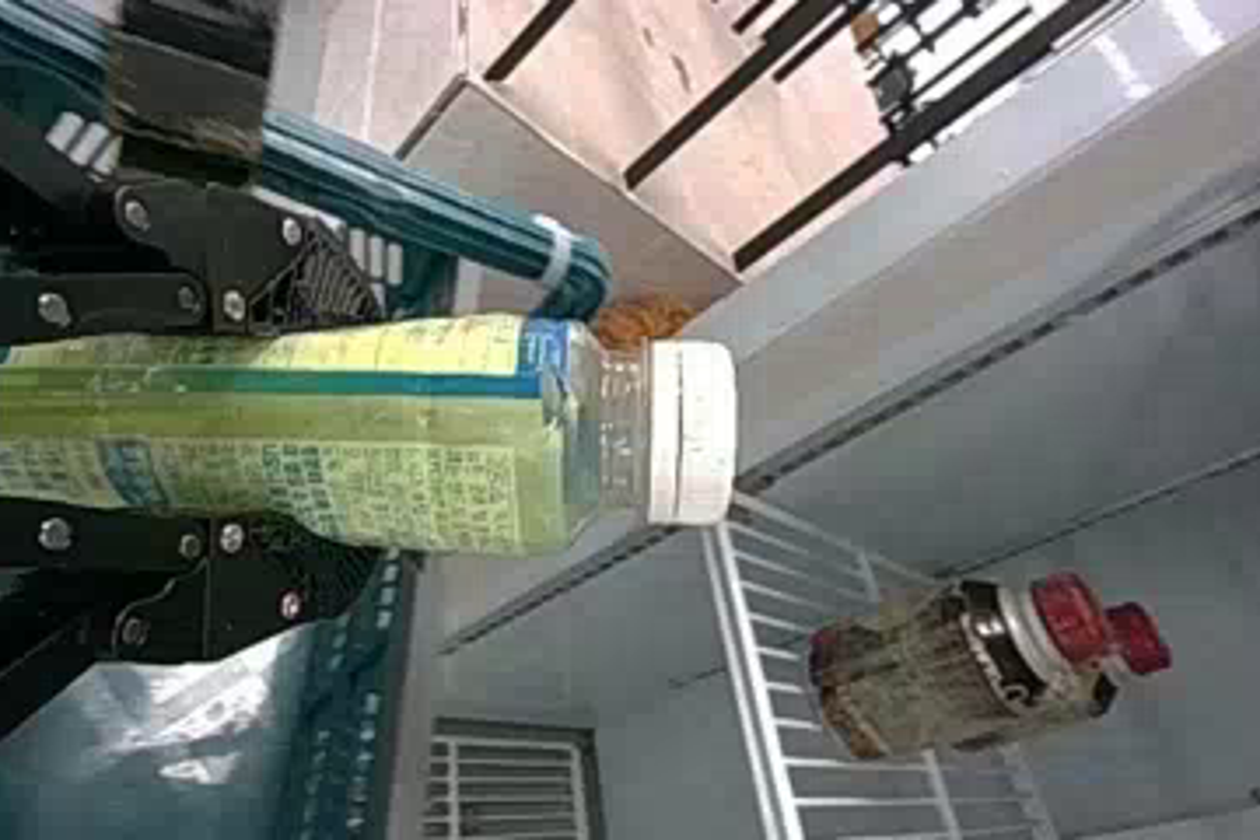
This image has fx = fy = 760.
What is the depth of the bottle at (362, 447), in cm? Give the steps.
Actual size ≈ 4.4 cm
Edges: (362, 330), (362, 544)
Size in the image = 544 - 330 = 214 px
Depth = focal length * actual size / size in the image = 760 * 4.4 / 214 = 15.6 cm
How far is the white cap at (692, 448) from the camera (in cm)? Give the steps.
Actual size ≈ 3.9 cm
Edges: (691, 524), (695, 345)
Size in the image = sqrt((695 - 691)^2 + (524 - 345)^2) = 179 px
Depth = focal length * actual size / size in the image = 760 * 3.9 / 179 = 16.6 cm
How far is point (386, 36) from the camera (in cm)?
115.7
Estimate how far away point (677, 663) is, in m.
0.70
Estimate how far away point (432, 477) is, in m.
0.15
